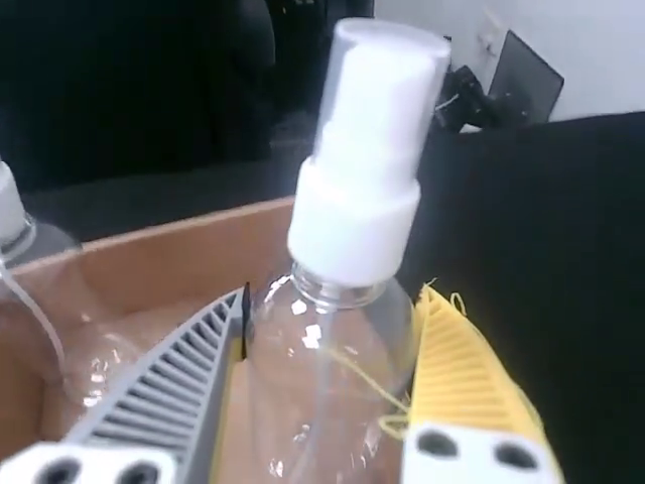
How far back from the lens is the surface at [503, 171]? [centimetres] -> 35.2 centimetres.
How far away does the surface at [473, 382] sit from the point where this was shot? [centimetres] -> 9.2 centimetres.
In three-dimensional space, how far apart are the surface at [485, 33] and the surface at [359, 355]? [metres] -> 1.489 metres.
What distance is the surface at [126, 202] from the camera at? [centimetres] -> 34.7 centimetres.
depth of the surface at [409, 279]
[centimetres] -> 28.1 centimetres.
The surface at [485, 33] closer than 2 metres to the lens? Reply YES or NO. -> YES.
